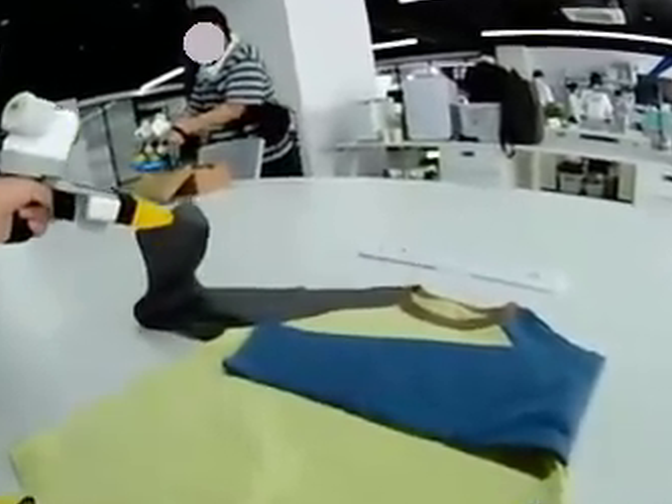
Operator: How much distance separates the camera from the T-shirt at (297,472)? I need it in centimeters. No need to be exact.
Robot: 24 centimeters
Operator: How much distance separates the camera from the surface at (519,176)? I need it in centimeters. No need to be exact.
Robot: 247 centimeters
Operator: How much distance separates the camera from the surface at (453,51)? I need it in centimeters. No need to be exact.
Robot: 567 centimeters
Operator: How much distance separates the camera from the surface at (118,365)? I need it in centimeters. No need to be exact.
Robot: 38 centimeters
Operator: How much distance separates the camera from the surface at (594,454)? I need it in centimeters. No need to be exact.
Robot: 22 centimeters
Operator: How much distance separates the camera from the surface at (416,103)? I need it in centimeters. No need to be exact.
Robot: 253 centimeters
